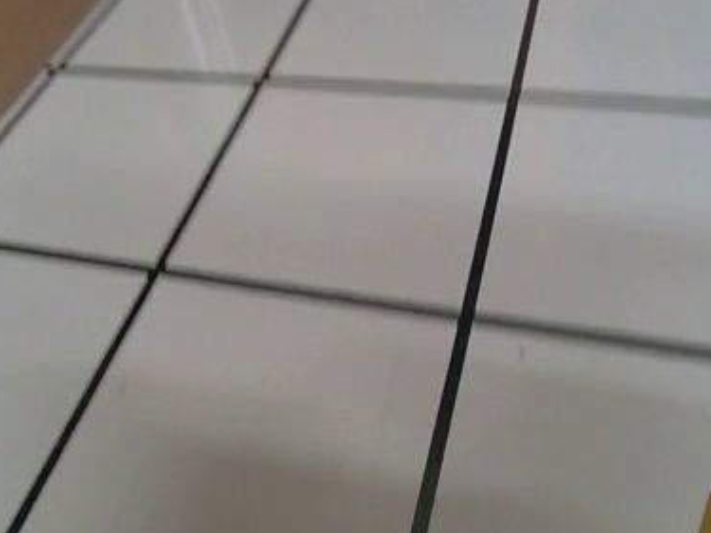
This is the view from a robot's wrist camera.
Question: I'd like the distance from the camera to the spot at <548, 99>. Answer in mm. Number only.
Answer: 271

Question: Is the spot at <681, 228> nearer the camera than the spot at <63, 516> is? Write 1 for yes and 0 for no.
Answer: 0

Question: What distance separates the spot at <607, 478> from the camera? Answer in mm. Number only.
Answer: 180

Question: depth of the spot at <220, 351>
Answer in mm. Number only.
Answer: 217

